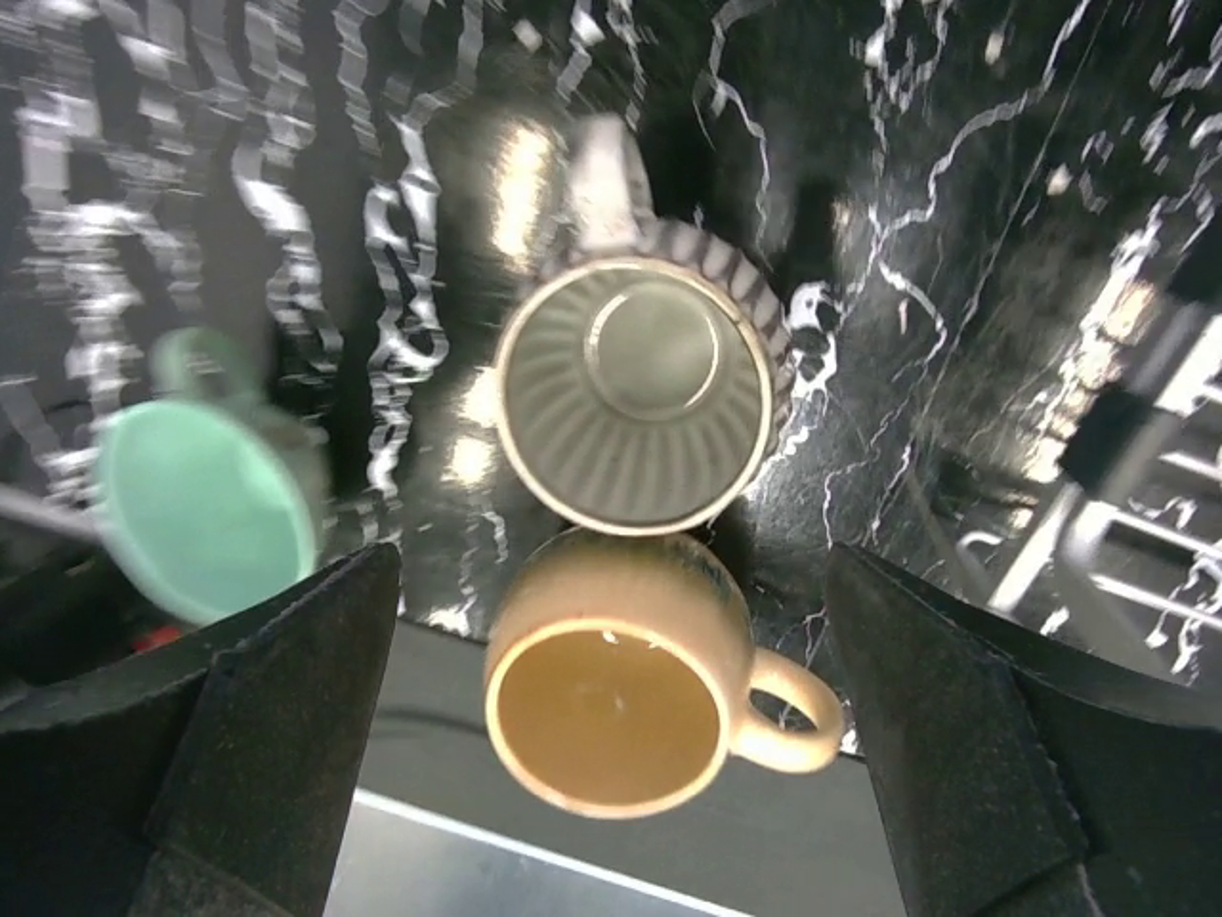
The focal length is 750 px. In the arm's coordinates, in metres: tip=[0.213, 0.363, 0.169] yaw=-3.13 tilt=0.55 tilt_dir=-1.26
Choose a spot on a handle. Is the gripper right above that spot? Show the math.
Handle: at (608, 201)
Where the gripper would land: (686, 380)
Gap right in the picture ~ -0.017 m
Gap up in the picture ~ 0.067 m
Picture right, in the arm's axes = (cos(yaw), sin(yaw)) = (cos(-3.13), sin(-3.13)) = (-1.000, -0.012)
Picture up, in the arm's axes = (-sin(yaw), cos(yaw)) = (0.012, -1.000)
Move = gap right * picture right + gap up * picture up = -0.017 * (-1.000, -0.012) + 0.067 * (0.012, -1.000) = (0.018, -0.067) m
Goal = tip + move = (0.213, 0.363) + (0.018, -0.067) = (0.231, 0.296) m
Length of the move = sqrt(0.018**2 + (-0.067)**2) = 0.069 m
Lined up (within 0.02 m)? 0.069 >= 0.02, so no
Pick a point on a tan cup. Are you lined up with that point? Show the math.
Tan cup: at (625, 667)
Where the gripper would land: (686, 380)
Gap right in the picture ~ -0.020 m
Gap up in the picture ~ -0.117 m
Picture right, in the arm's axes = (cos(yaw), sin(yaw)) = (cos(-3.13), sin(-3.13)) = (-1.000, -0.012)
Picture up, in the arm's axes = (-sin(yaw), cos(yaw)) = (0.012, -1.000)
Move = gap right * picture right + gap up * picture up = -0.020 * (-1.000, -0.012) + (-0.117) * (0.012, -1.000) = (0.019, 0.117) m
Goal = tip + move = (0.213, 0.363) + (0.019, 0.117) = (0.232, 0.480) m
Length of the move = sqrt(0.019**2 + 0.117**2) = 0.119 m
Lined up (within 0.02 m)? 0.119 >= 0.02, so no
